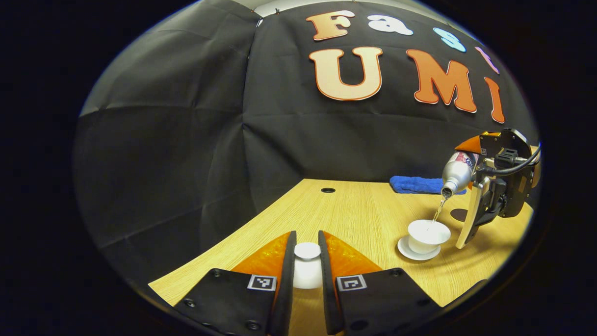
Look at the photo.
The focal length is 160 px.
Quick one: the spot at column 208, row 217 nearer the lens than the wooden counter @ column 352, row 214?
nope
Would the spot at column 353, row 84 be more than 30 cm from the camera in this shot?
yep
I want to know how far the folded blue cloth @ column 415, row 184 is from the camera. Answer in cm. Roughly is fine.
Approximately 49 cm.
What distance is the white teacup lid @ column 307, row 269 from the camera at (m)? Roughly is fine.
Close to 0.09 m.
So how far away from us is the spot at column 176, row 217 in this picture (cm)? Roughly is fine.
Maybe 34 cm.
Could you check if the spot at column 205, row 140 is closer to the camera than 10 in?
nope
